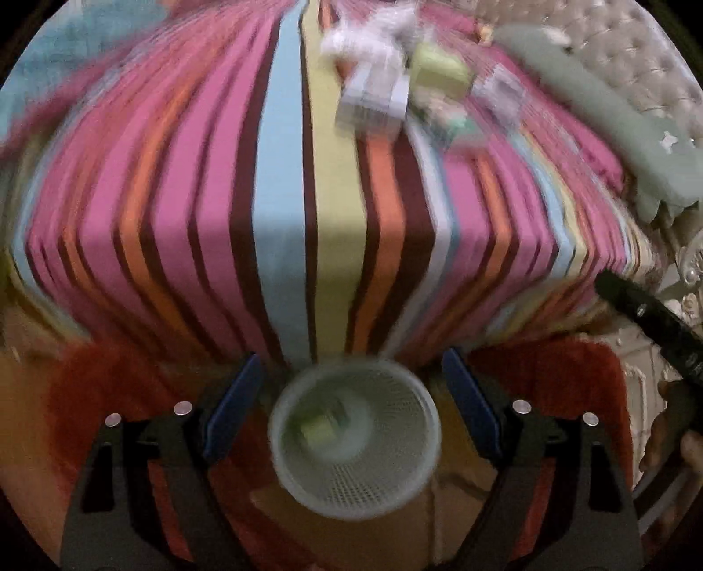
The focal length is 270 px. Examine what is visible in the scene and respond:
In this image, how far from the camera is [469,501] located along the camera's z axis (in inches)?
19.62

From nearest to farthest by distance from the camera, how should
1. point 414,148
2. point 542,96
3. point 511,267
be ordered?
point 414,148 → point 511,267 → point 542,96

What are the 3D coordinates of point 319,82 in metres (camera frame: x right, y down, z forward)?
(-0.031, -0.196, 0.205)

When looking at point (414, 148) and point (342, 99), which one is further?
point (414, 148)

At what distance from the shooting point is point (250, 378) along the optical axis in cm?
9.7

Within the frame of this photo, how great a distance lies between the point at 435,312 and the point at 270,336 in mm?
179

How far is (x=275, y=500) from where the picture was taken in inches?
17.31

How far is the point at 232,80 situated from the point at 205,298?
20.9cm

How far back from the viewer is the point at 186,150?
5.88 inches

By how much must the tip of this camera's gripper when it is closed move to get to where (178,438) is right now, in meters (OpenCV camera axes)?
(-0.049, 0.009, -0.075)

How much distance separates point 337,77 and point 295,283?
216 mm

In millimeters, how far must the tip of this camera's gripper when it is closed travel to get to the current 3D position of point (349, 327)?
156

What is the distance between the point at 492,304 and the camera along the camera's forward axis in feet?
0.95

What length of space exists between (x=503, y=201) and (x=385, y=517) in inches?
27.02

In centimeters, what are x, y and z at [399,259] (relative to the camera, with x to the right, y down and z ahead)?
(3.5, -1.9, 19.6)

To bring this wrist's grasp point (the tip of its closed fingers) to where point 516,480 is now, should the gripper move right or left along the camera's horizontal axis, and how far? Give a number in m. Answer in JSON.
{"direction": "right", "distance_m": 0.040}

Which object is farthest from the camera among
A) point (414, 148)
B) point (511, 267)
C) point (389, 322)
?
point (389, 322)

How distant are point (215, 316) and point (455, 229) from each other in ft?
0.72

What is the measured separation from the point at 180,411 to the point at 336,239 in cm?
13.6

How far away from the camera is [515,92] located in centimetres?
22.4

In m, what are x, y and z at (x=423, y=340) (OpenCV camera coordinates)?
(0.102, 0.078, 0.372)

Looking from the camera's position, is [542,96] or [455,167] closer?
[455,167]

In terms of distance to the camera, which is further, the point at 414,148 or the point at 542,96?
the point at 542,96

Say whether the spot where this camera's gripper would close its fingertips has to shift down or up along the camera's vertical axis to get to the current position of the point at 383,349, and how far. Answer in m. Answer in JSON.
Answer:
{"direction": "down", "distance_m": 0.056}

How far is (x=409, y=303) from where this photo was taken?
253mm

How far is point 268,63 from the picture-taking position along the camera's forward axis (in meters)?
0.21

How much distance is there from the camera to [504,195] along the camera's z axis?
0.20m
